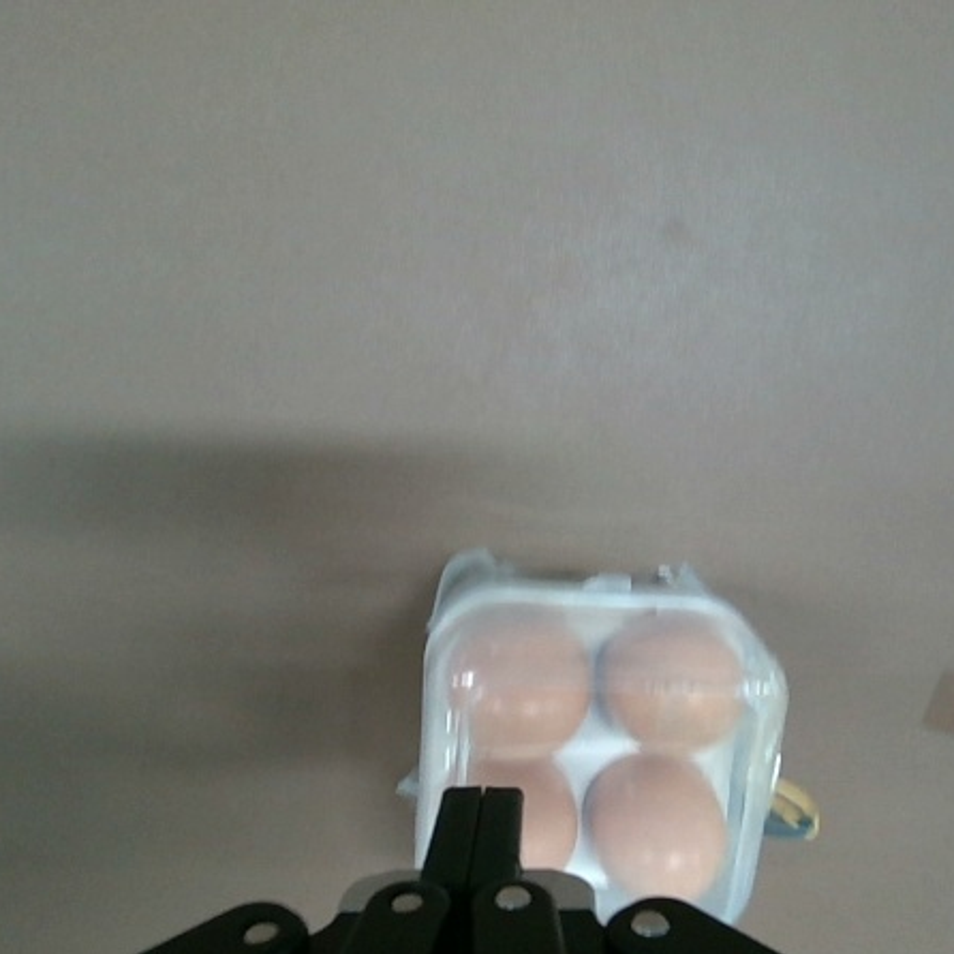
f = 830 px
The orange-brown egg at x=520, y=664 — how wide is it in reality? I need it in m.
=> 0.039
What's the depth of the orange-brown egg at x=520, y=664 in this frame? I need it in m.
=> 0.231
